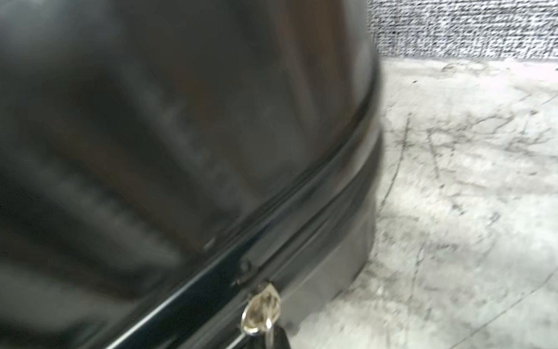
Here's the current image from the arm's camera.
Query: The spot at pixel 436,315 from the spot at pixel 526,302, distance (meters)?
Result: 0.047
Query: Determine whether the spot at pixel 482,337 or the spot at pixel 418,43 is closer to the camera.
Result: spot at pixel 482,337
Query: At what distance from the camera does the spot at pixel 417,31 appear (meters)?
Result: 0.302
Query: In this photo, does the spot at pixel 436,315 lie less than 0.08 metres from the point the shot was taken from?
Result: no
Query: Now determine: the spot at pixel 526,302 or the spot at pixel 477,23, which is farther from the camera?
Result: spot at pixel 477,23
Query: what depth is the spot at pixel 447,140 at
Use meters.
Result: 0.232
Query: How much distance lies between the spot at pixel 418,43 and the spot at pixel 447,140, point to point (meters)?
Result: 0.128
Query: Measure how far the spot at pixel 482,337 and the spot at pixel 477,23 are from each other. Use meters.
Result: 0.259
